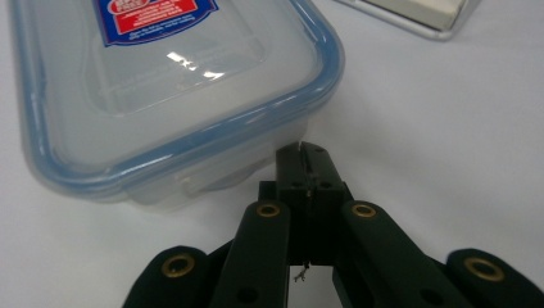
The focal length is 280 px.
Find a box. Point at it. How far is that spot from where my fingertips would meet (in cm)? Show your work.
Where the fingertips would meet: at (293, 170), depth ≈ 11.2 cm
Box: at (167, 96), depth ≈ 12.9 cm
Ahead = object depth - fingertip depth = 12.9 - 11.2 = 1.7 cm
Right of the fingertips ≈ -5.7 cm
Down from the fingertips ≈ -3.3 cm
Distance = sqrt(ahead^2 + right^2 + down^2) = sqrt(1.7^2 + (-5.7)^2 + (-3.3)^2) = 6.8 cm
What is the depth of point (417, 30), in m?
0.149
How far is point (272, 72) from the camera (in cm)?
13.3
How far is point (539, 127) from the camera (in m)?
0.126
